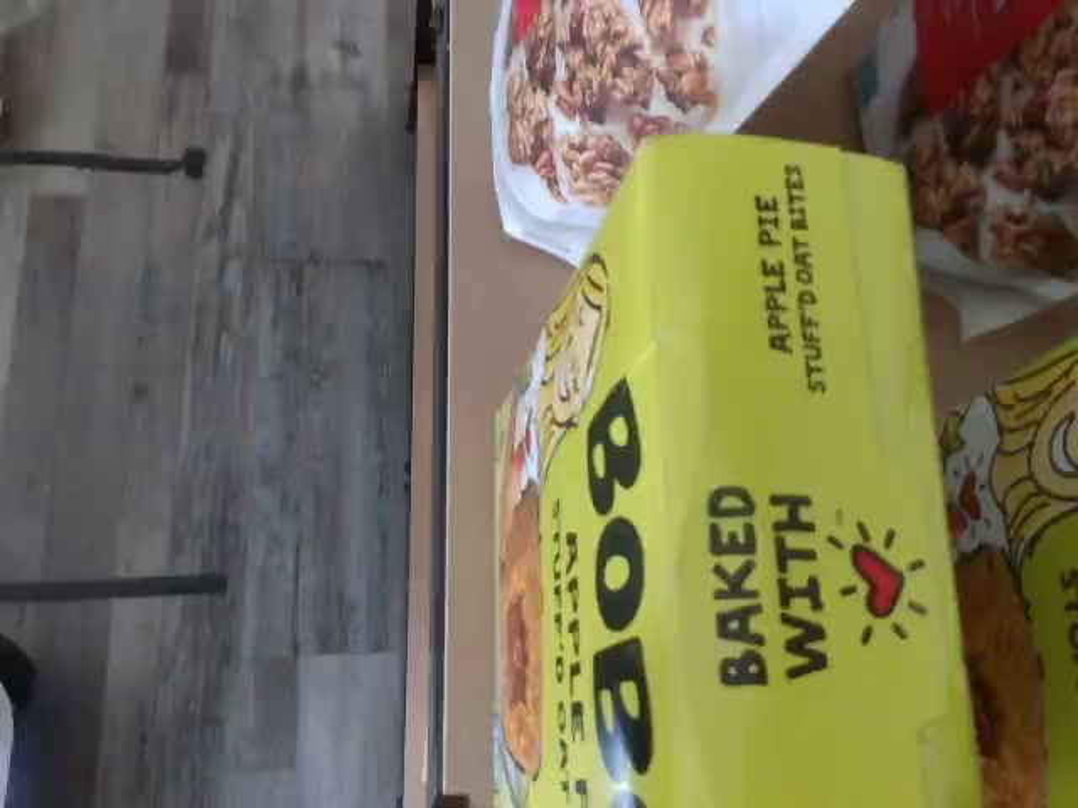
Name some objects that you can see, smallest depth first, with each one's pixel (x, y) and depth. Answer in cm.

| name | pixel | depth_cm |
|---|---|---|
| yellow snack box | [723, 561] | 14.7 |
| yellow snack box | [1009, 458] | 24.2 |
| white granola bag | [578, 86] | 26.7 |
| white granola bag | [992, 175] | 29.6 |
| black metal rod | [191, 584] | 98.1 |
| black metal rod | [192, 162] | 113.2 |

